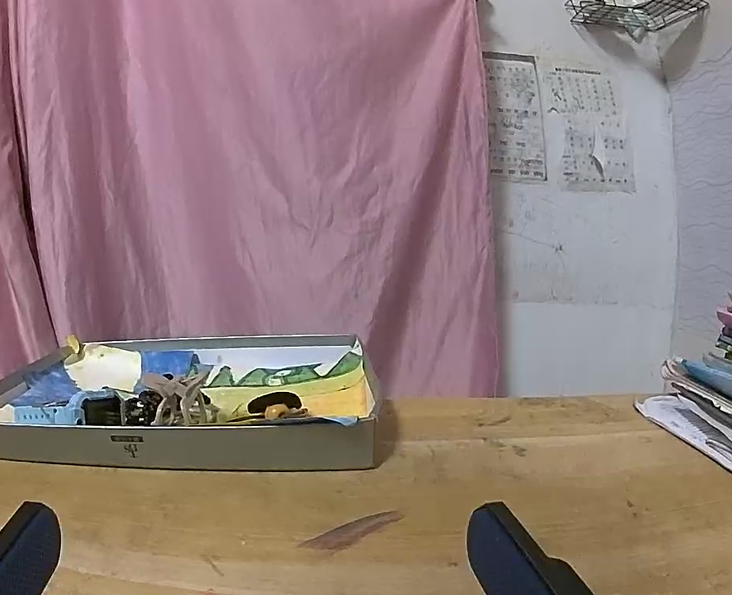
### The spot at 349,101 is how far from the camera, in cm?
86.7 cm from the camera.

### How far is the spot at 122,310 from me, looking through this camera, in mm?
Roughly 932 mm from the viewpoint.

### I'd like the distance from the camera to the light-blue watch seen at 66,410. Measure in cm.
Around 28.6 cm.

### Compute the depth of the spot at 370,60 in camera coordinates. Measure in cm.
Looks like 85.2 cm.

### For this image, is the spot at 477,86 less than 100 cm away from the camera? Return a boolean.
True

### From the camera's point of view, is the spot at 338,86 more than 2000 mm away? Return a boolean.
False

